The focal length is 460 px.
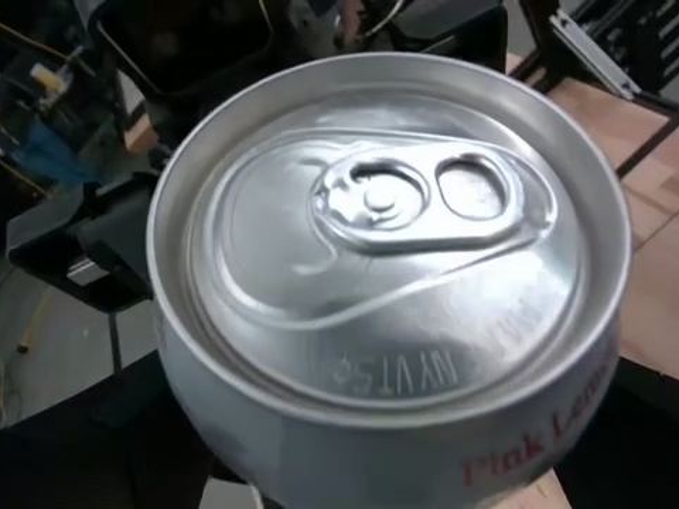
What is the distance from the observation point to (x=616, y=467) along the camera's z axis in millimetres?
72

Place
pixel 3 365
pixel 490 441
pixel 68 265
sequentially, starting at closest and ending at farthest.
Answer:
pixel 490 441, pixel 68 265, pixel 3 365

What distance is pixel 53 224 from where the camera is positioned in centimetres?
16.6

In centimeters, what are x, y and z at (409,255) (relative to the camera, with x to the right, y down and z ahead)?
(1.0, 0.0, 6.7)

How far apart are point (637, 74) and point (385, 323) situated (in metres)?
0.937

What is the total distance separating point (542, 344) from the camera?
0.061m

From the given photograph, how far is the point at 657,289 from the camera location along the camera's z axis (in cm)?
48.0

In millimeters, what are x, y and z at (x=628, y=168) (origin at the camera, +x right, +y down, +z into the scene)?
(381, -113, 607)

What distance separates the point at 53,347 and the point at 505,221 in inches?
156.58

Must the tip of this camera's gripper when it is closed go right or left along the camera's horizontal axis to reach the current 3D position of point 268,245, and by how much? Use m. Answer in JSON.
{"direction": "left", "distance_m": 0.019}

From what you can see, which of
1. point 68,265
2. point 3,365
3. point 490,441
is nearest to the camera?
point 490,441

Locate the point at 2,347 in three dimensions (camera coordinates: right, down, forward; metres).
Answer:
(-2.768, 0.760, 3.654)

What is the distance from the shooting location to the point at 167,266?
6.9 centimetres

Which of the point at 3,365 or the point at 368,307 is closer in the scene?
the point at 368,307

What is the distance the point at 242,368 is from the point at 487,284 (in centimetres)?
3.6

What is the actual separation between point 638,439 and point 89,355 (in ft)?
10.900

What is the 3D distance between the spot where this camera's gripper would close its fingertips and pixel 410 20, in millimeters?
122

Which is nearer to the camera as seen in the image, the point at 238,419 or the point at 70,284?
the point at 238,419

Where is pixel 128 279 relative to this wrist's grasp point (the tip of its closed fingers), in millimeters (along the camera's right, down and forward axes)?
(-87, -11, 59)

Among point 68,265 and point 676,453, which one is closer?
point 676,453

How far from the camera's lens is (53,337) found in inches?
135.24

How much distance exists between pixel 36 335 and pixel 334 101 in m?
4.428

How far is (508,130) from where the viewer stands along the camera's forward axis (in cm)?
7.6

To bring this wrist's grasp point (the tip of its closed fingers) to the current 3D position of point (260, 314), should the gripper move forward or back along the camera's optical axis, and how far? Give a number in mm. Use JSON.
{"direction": "back", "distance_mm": 43}

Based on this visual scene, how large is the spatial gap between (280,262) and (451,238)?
2.5 cm

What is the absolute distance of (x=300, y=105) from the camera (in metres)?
0.081

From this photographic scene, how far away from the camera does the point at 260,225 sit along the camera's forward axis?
0.071 meters
